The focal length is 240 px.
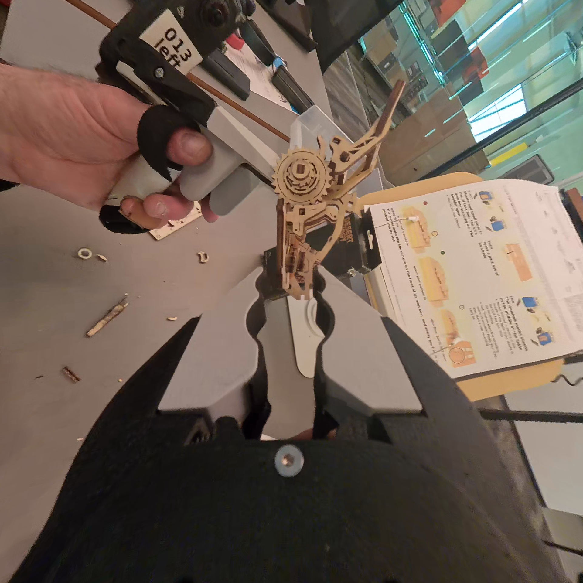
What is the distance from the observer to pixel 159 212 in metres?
0.192

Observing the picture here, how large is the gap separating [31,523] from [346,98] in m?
4.083

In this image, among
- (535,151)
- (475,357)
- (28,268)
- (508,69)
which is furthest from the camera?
(508,69)

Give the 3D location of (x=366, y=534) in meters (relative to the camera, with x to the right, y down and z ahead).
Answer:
(0.012, 0.040, 0.041)

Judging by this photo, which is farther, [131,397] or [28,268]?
[28,268]

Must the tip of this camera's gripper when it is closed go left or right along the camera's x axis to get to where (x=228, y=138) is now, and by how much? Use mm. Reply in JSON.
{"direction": "left", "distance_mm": 39}

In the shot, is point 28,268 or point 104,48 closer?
point 104,48

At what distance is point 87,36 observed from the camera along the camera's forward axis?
362mm

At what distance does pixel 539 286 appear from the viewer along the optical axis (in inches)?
14.23

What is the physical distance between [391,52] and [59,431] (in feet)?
19.231

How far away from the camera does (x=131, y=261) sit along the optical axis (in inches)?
12.22

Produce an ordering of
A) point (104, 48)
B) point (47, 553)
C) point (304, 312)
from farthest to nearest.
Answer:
point (304, 312)
point (104, 48)
point (47, 553)

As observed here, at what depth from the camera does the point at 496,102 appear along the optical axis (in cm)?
402.1

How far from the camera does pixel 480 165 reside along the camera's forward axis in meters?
3.220

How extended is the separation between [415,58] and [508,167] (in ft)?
8.026

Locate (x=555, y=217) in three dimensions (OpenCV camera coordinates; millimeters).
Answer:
(471, -132, 436)

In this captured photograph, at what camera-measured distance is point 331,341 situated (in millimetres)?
83

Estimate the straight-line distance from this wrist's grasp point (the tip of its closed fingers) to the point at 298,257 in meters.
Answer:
0.008

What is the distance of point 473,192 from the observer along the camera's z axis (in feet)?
1.287

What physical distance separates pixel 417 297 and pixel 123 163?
381mm

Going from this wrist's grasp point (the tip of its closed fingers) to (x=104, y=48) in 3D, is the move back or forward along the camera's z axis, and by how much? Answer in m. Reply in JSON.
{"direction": "forward", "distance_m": 0.026}

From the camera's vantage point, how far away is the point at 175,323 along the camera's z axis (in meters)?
0.322

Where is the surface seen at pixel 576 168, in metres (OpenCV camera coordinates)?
(3.823, -1.649, 3.285)

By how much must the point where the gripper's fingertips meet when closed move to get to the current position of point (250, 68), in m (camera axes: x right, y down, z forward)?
(-0.106, -0.555, 0.472)

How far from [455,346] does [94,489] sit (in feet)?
1.350

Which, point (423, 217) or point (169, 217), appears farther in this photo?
point (423, 217)

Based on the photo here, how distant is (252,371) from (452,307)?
38.2 cm
